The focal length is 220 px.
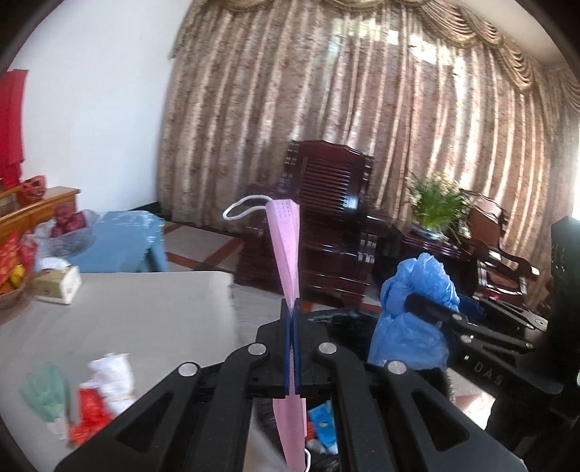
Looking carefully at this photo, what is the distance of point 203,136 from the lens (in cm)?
185.2

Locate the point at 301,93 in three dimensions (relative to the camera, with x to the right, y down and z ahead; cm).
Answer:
(9.2, -133.4, 159.1)

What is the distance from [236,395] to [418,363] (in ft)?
0.489

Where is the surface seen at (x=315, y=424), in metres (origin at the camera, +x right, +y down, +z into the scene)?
(0.056, 0.396, 0.379)

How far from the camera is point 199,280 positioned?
49.1cm

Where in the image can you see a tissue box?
(58, 285)

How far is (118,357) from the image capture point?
0.234m

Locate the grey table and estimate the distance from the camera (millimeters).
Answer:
(145, 320), 333 millimeters

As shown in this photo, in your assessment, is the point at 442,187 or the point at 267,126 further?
the point at 267,126

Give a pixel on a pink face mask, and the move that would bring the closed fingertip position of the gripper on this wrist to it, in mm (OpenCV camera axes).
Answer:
(286,247), offset (-2, -35, -8)

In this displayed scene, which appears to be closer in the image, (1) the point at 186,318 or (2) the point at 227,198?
(1) the point at 186,318

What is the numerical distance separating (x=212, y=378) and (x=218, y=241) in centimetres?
195.0

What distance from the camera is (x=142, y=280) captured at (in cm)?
43.2

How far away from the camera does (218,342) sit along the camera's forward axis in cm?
33.8

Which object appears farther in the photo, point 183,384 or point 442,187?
point 442,187

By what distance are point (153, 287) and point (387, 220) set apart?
3.486ft

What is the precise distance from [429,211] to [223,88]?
2.051 meters

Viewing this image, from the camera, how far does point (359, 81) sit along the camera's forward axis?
1.447 m

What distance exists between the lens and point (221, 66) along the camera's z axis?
158.7cm

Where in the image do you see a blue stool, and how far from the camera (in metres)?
(123, 240), 0.601 metres

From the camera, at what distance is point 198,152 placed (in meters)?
1.914

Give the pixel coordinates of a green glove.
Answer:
(45,396)
